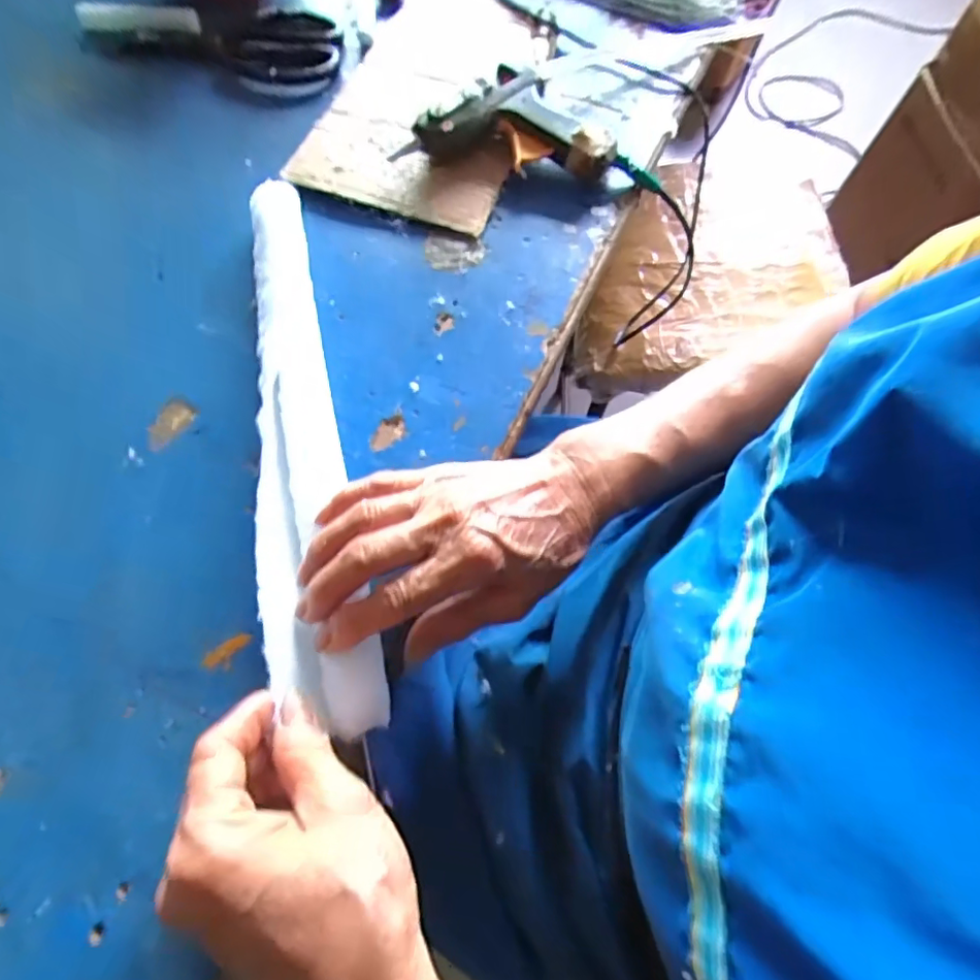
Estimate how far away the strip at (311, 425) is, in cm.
30.8
